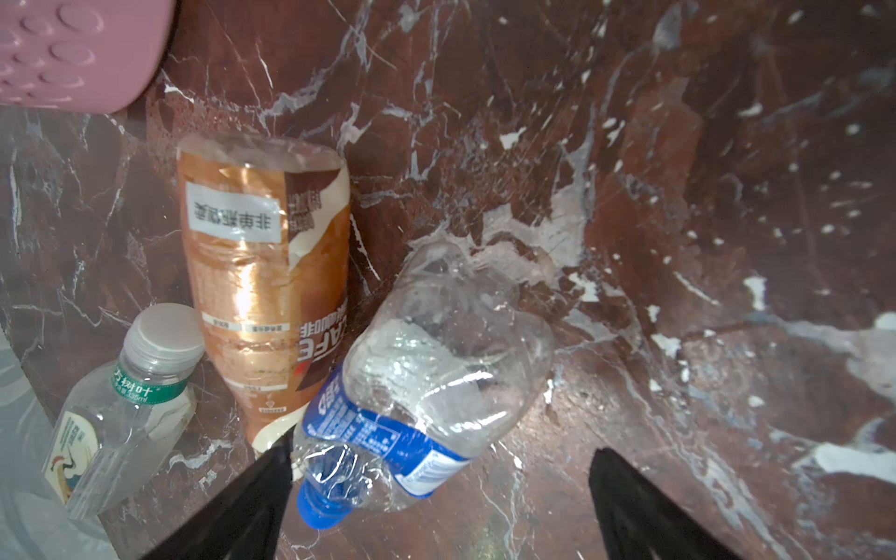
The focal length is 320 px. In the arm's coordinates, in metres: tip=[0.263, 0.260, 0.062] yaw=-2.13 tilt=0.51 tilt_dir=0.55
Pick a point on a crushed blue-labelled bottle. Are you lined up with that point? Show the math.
Crushed blue-labelled bottle: at (421, 388)
Spot straight below the gripper: (445, 442)
Error right in the image ≈ -0.005 m
Error up in the image ≈ 0.021 m
Image right, in the arm's axes = (cos(yaw), sin(yaw)) = (cos(-2.13), sin(-2.13)) = (-0.531, -0.848)
Image up, in the arm's axes = (-sin(yaw), cos(yaw)) = (0.848, -0.531)
Move = error right × image right + error up × image up = -0.005 × (-0.531, -0.848) + 0.021 × (0.848, -0.531) = (0.020, -0.007) m
New position = tip + move = (0.263, 0.260) + (0.020, -0.007) = (0.283, 0.253) m
Length of the move = √(0.020² + (-0.007)²) = 0.021 m
Lined up (within 0.02 m)? 0.021 ≥ 0.02, so no
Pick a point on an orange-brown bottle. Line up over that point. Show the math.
Orange-brown bottle: at (267, 290)
Spot straight below the gripper: (445, 442)
Error right in the image ≈ -0.059 m
Error up in the image ≈ 0.043 m
Image right, in the arm's axes = (cos(yaw), sin(yaw)) = (cos(-2.13), sin(-2.13)) = (-0.531, -0.848)
Image up, in the arm's axes = (-sin(yaw), cos(yaw)) = (0.848, -0.531)
Move = error right × image right + error up × image up = -0.059 × (-0.531, -0.848) + 0.043 × (0.848, -0.531) = (0.068, 0.027) m
New position = tip + move = (0.263, 0.260) + (0.068, 0.027) = (0.331, 0.287) m
Length of the move = √(0.068² + 0.027²) = 0.073 m
Lined up to begin with (within 0.02 m)? 0.073 ≥ 0.02, so no
